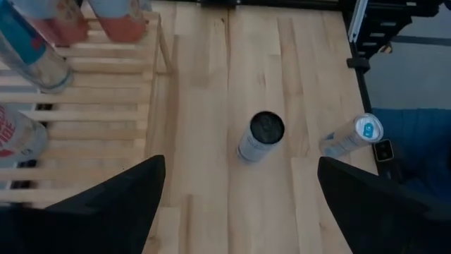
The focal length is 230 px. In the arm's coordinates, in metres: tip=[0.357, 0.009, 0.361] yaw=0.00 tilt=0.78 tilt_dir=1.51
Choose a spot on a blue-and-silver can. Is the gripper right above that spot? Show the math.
Blue-and-silver can: at (29, 56)
Where the gripper would land: (223, 217)
Error right in the picture ≈ -0.233 m
Error up in the picture ≈ 0.156 m
Picture right, in the arm's axes = (cos(yaw), sin(yaw)) = (cos(0.00), sin(0.00)) = (1.000, 0.000)
Picture up, in the arm's axes = (-sin(yaw), cos(yaw)) = (0.000, 1.000)
Move = error right · picture right + error up · picture up = -0.233 · (1.000, 0.000) + 0.156 · (0.000, 1.000) = (-0.233, 0.156) m
Target = tip + move = (0.357, 0.009) + (-0.233, 0.156) = (0.124, 0.165) m
Length of the move = √((-0.233)² + 0.156²) = 0.280 m
Lined up (within 0.02 m)? 0.280 ≥ 0.02, so no
